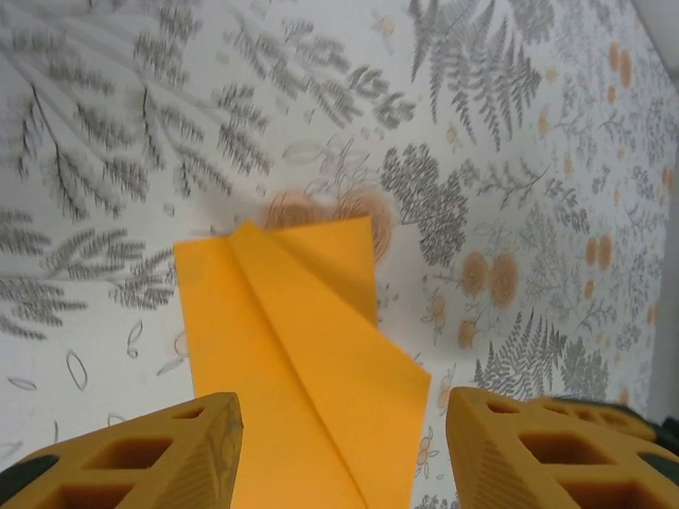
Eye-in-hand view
Give me the depth of the spot at (383,140).
A. 794mm
B. 214mm
C. 412mm
=> B. 214mm
Which has the larger distance to the camera, the spot at (315,38) or the spot at (486,369)?
A. the spot at (315,38)
B. the spot at (486,369)
=> B. the spot at (486,369)
Depth-wise, the spot at (594,337) or the spot at (51,261): which comes first?
A. the spot at (51,261)
B. the spot at (594,337)
=> A. the spot at (51,261)
Not the pixel distance, the real one: how far is the spot at (352,233) from the spot at (51,261)?
A. 122mm
B. 231mm
=> A. 122mm
the spot at (352,233) vs the spot at (633,165), which is further away
A. the spot at (352,233)
B. the spot at (633,165)
=> B. the spot at (633,165)
distance the spot at (486,369) and the spot at (633,165)
A. 1700mm
B. 1021mm
C. 368mm
D. 613mm
=> C. 368mm
